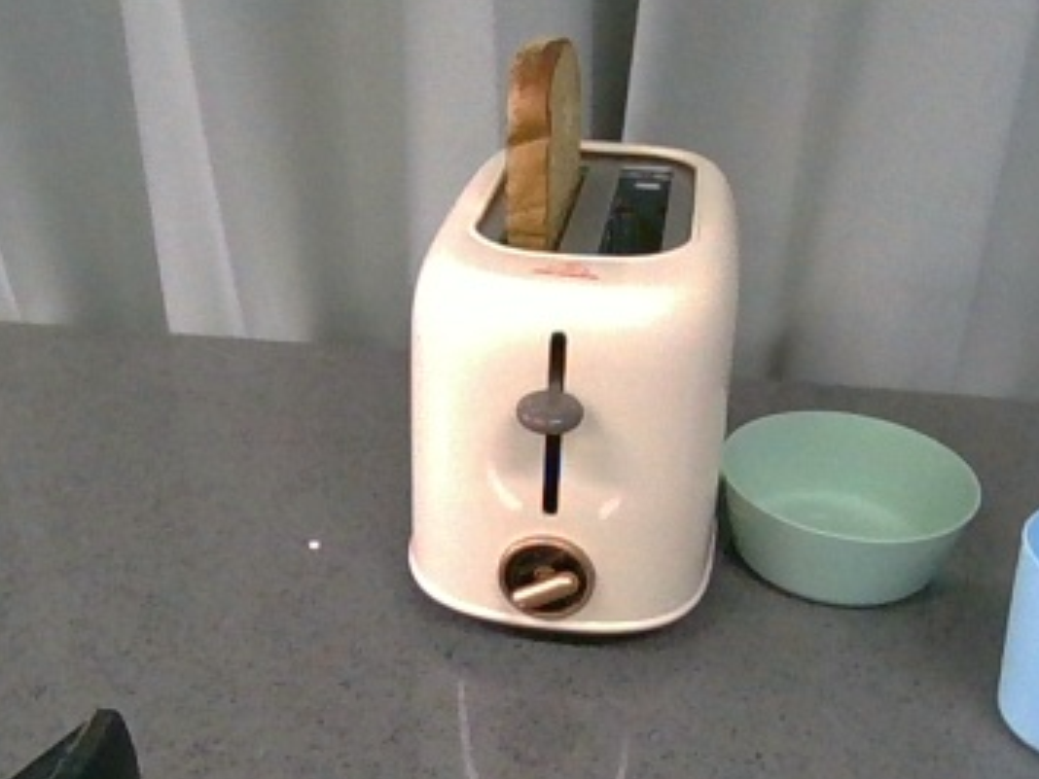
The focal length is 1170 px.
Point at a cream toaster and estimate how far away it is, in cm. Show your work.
Pixel: (567, 369)
Endpoints: (413, 374), (725, 398)
Size in pixels = sqrt((725 - 413)^2 + (398 - 374)^2) = 313 px
True size ≈ 12.2 cm
Distance = focal length * true size / size in pixels = 1170 * 12.2 / 313 = 45.6 cm
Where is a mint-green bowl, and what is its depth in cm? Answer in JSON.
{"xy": [847, 506], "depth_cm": 59.7}
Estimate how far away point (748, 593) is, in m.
0.54
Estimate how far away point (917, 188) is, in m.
0.66
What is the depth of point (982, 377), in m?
0.73
